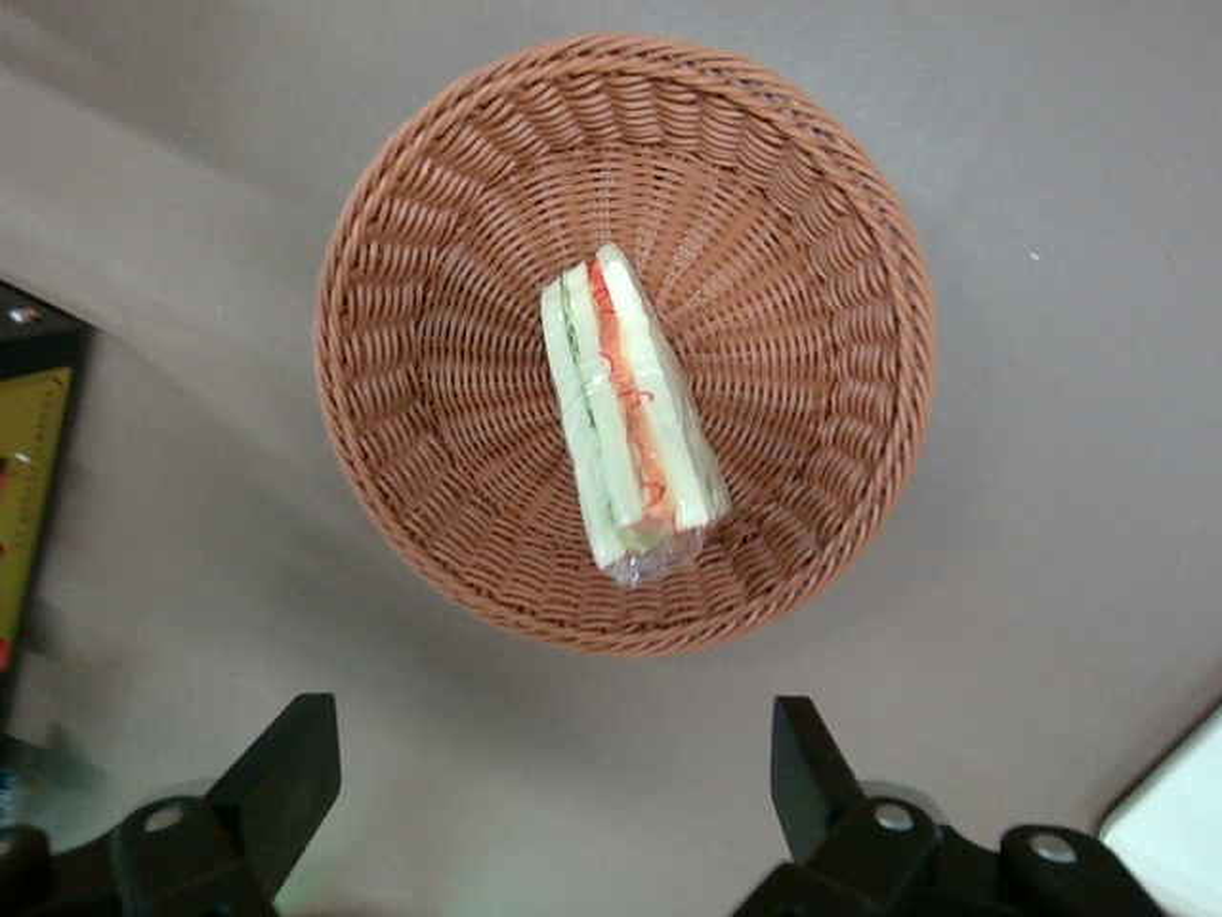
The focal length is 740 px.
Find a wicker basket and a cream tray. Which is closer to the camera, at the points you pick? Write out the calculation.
Wicker basket: at (422, 251), depth ≈ 37.4 cm
Cream tray: at (1182, 828), depth ≈ 44.7 cm
Depths: 37.4 < 44.7
Closer: wicker basket
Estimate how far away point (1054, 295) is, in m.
0.364
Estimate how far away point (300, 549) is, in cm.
45.6
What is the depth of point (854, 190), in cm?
30.8
